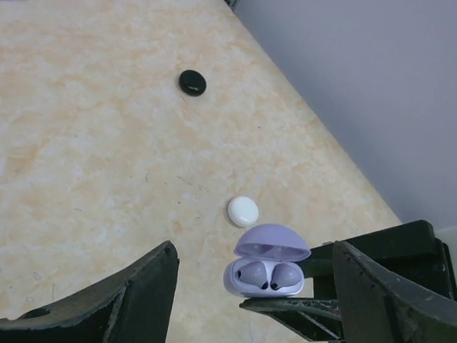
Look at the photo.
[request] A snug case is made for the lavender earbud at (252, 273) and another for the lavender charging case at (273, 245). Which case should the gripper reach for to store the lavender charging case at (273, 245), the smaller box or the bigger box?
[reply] The bigger box
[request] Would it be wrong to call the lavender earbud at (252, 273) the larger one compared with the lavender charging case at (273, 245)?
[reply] Yes
